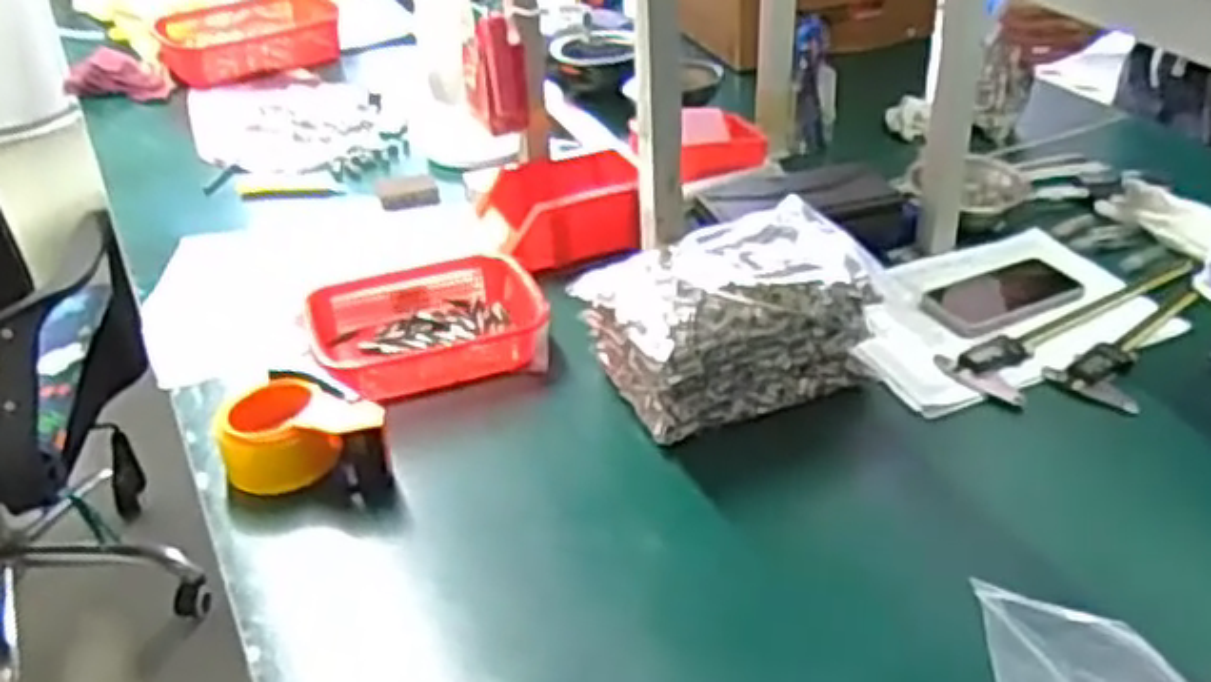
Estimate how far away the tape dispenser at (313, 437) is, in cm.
97.6
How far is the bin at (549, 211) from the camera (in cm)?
127.8
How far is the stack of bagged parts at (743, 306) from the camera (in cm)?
105.1
